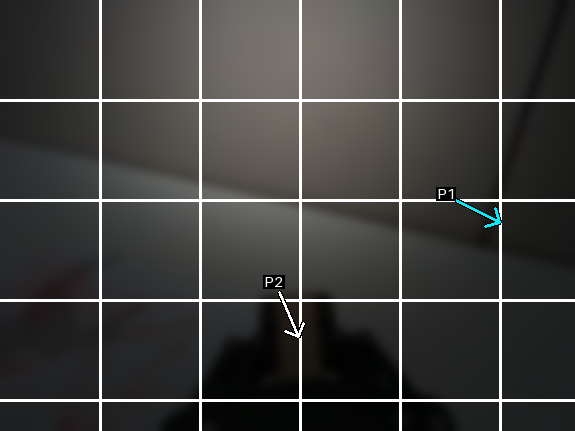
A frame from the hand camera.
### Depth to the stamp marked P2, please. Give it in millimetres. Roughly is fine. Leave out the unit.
145

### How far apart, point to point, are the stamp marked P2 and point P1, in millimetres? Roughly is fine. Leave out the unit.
276

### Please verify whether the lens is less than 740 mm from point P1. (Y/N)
Y

